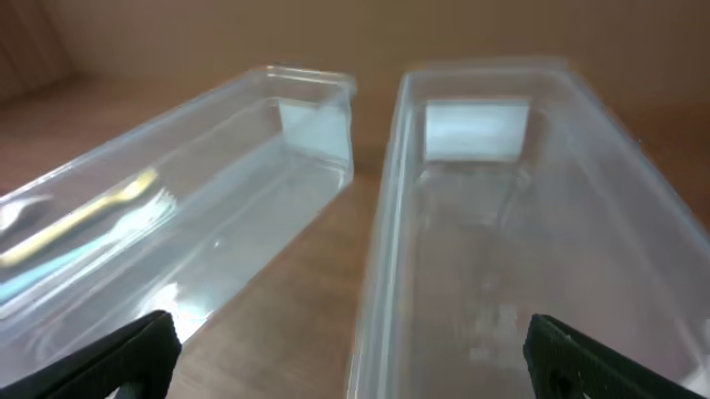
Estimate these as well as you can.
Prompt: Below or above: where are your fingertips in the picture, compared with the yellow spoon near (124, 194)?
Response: In the picture, the fingertips are below the yellow spoon near (124, 194).

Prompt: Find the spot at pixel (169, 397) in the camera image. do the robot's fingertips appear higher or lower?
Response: In the camera image, the robot's fingertips appear higher than the spot at pixel (169, 397).

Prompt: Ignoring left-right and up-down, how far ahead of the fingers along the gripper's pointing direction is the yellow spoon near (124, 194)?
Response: Close to 0.270 metres.

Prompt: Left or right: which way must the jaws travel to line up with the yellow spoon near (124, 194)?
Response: From what I can see, left.

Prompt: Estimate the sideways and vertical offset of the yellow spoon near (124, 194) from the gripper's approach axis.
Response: Shift 0.241 metres left and 0.082 metres down.

